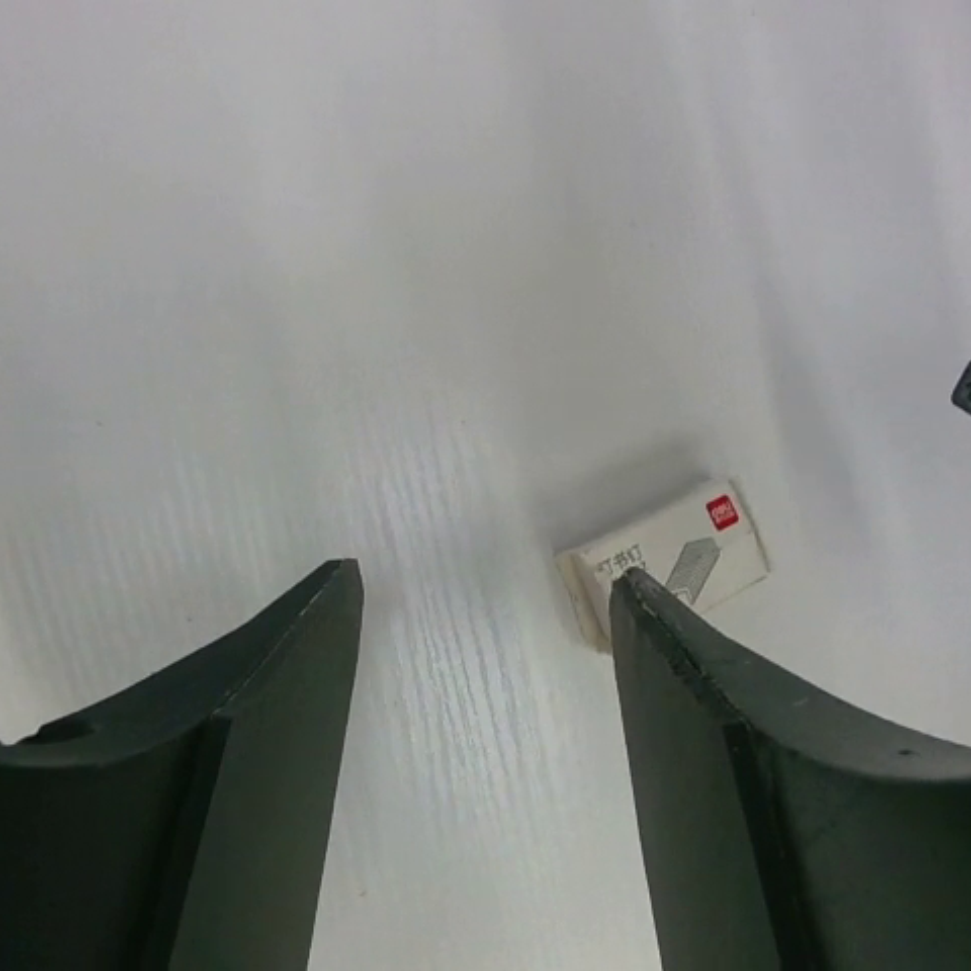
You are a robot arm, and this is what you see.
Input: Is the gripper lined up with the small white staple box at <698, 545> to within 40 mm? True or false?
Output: false
